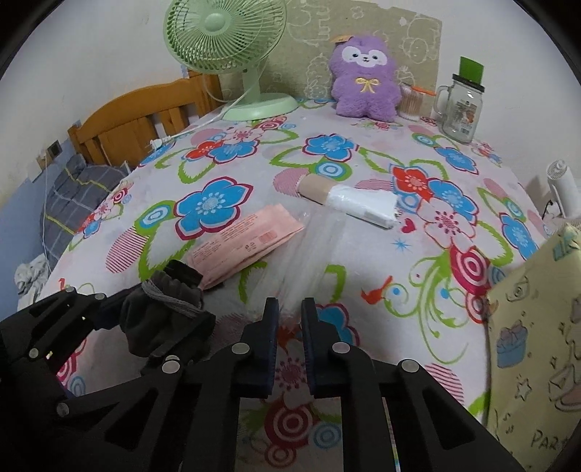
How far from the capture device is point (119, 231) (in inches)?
8.22

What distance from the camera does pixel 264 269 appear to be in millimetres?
165

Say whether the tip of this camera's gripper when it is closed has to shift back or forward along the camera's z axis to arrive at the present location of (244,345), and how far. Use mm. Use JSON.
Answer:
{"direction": "back", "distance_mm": 50}

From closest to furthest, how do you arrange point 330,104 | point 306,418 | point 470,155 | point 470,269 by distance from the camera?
1. point 306,418
2. point 470,269
3. point 470,155
4. point 330,104

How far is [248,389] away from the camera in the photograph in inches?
2.54

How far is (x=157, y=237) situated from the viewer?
0.644 feet

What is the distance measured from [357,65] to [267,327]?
459mm

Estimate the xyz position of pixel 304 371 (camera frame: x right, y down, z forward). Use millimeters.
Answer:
(9, 72, 118)

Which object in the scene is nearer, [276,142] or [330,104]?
[276,142]

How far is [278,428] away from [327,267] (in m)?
0.115

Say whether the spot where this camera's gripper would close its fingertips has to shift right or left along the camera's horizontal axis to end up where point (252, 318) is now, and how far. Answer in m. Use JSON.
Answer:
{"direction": "left", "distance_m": 0.025}

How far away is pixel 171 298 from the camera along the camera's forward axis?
11.4 cm

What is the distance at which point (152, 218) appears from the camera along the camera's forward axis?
214 millimetres

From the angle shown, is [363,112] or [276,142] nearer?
[276,142]

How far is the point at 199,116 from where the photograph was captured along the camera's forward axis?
52.8 cm

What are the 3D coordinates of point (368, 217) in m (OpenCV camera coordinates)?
(0.068, -0.027, 0.182)

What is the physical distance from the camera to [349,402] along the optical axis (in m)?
0.053

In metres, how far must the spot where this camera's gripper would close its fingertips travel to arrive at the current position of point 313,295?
0.025

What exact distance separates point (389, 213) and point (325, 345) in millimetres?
130

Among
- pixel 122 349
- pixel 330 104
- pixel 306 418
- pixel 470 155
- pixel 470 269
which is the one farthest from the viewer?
pixel 330 104

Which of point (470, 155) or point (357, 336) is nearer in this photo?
point (357, 336)

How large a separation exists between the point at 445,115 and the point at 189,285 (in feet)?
1.696

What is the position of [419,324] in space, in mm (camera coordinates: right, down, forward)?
(89, 51, 128)

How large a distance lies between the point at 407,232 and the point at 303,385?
0.493ft

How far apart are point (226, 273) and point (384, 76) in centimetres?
44.1

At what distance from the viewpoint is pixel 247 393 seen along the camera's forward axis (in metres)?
0.065

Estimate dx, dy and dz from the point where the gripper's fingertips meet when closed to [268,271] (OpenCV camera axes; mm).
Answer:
(-16, -20, 33)
